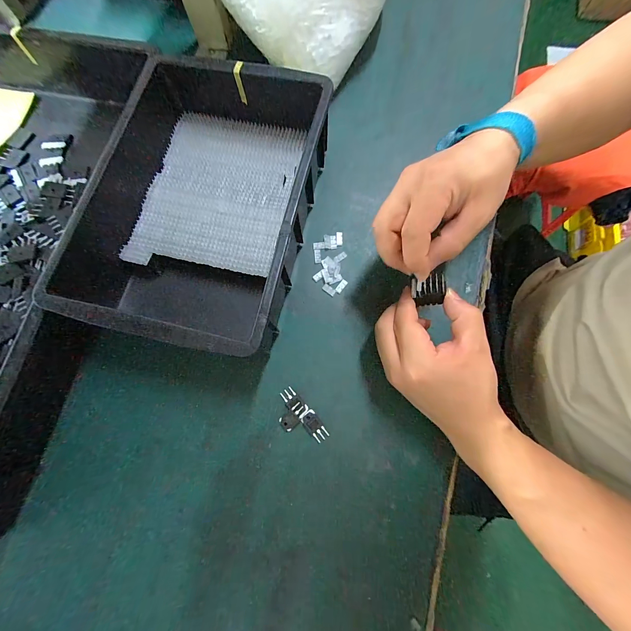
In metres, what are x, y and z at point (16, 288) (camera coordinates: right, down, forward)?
(-0.348, -0.032, 0.319)

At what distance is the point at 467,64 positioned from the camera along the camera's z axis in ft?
2.94

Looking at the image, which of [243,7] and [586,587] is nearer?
[586,587]

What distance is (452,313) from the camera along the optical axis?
228mm

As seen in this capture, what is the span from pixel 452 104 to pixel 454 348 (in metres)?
1.16

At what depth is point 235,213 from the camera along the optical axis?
0.30m

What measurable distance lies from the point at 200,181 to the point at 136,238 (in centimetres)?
9.7

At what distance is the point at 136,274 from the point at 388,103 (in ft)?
3.20

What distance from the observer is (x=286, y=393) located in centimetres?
28.4

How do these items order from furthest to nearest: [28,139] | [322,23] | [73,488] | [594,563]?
[28,139], [322,23], [73,488], [594,563]

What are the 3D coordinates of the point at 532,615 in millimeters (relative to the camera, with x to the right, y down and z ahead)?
(640, 884, 809)

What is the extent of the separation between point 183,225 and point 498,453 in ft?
1.21

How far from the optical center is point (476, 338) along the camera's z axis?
8.75 inches

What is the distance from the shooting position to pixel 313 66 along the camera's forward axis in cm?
34.1

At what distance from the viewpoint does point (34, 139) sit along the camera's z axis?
370mm

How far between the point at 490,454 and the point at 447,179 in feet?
0.70

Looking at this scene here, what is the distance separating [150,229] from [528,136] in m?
0.36

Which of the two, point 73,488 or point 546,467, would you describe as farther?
point 73,488

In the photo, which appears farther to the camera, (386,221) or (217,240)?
(217,240)

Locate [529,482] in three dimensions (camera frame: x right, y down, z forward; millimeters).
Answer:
(160, 125, 205)

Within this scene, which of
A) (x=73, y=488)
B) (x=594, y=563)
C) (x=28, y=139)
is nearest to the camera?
(x=594, y=563)

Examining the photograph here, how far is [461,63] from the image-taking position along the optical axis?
2.920 feet

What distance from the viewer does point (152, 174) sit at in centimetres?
31.8
